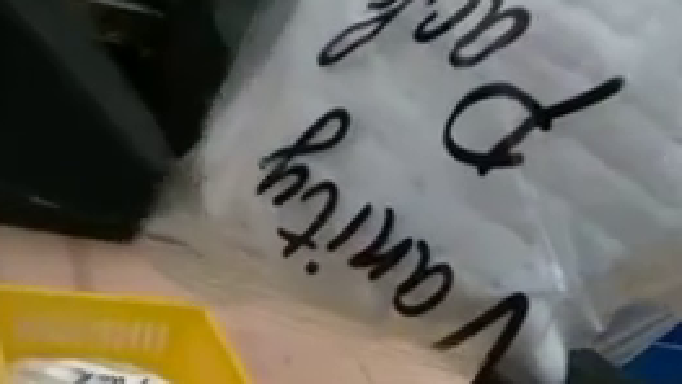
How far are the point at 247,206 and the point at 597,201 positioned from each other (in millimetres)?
46

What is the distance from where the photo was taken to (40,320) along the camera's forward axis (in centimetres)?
43.7

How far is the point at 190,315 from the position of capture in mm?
469

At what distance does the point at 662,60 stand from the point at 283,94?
4.8 centimetres

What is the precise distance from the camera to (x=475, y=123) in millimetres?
100

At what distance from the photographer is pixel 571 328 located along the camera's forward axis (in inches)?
3.72

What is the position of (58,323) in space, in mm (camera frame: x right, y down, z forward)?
(-139, 66, 441)

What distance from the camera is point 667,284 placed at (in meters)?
0.09

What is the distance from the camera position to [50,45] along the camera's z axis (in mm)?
138

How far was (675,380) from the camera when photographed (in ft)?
10.42

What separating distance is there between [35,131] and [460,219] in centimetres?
7.5

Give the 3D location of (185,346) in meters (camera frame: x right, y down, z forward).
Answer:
(-0.082, 0.084, 0.468)

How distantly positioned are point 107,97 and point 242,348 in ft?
1.47

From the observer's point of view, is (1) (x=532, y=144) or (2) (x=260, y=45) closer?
(1) (x=532, y=144)

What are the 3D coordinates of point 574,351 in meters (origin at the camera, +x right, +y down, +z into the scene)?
(0.027, 0.019, 0.095)

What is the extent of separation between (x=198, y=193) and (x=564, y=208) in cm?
5.2

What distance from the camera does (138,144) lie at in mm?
130

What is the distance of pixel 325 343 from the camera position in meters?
0.62

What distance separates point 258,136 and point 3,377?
0.931 ft
